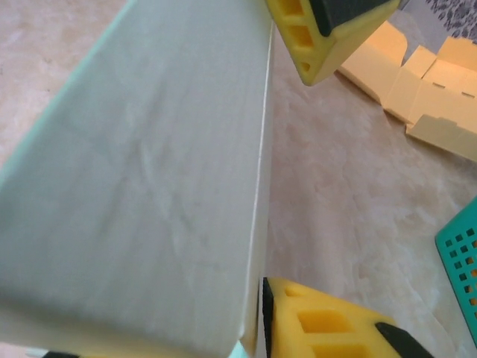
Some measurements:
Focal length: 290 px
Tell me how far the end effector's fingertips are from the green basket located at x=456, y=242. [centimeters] 27
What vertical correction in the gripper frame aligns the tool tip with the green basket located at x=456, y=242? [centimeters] 10 down
